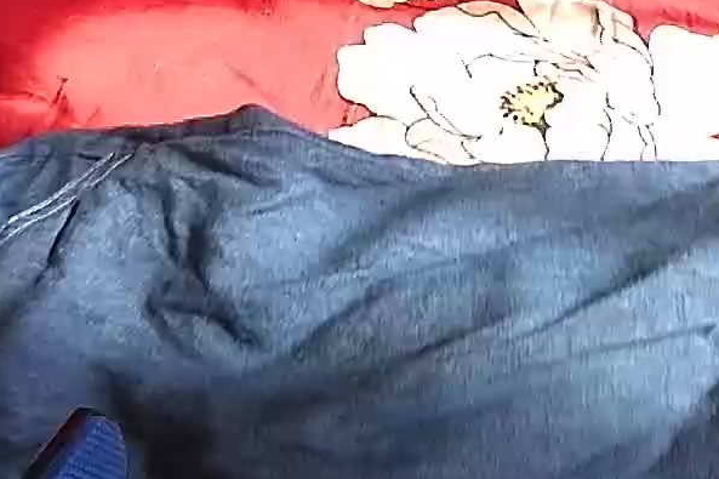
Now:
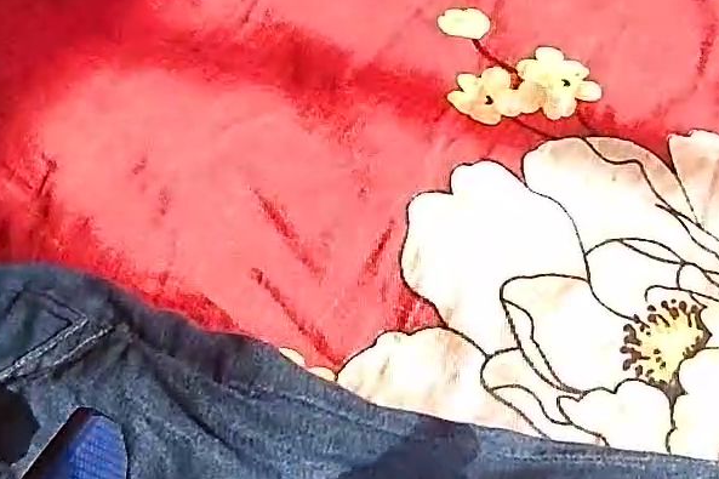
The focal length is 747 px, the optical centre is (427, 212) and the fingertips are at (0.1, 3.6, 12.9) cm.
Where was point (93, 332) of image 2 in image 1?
[122, 150]
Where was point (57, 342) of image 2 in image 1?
[87, 175]
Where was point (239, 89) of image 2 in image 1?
[201, 13]
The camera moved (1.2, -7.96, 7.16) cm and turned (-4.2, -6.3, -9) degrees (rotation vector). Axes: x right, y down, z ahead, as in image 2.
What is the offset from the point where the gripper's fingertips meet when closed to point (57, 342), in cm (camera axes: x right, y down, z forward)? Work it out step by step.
Same point in image 1: (87, 175)
Lens distortion: too large to triangulate
Depth ≈ 16.5 cm
Right of the camera ≈ -9.1 cm
Down from the camera ≈ 3.2 cm
From the fingertips = (right, down, depth) − fingertips = (-9.1, 3.2, 16.5) − (0.1, 3.6, 12.9) = (-9.2, -0.4, 3.6) cm
Between the fingers? no
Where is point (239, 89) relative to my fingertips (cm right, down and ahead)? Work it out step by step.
Same point in image 1: (201, 13)
Lens distortion: too large to triangulate
Depth ≈ 23.1 cm
Right of the camera ≈ -6.0 cm
Down from the camera ≈ -3.9 cm
From the fingertips = (right, down, depth) − fingertips = (-6.0, -3.9, 23.1) − (0.1, 3.6, 12.9) = (-6.1, -7.5, 10.2) cm
Between the fingers? no
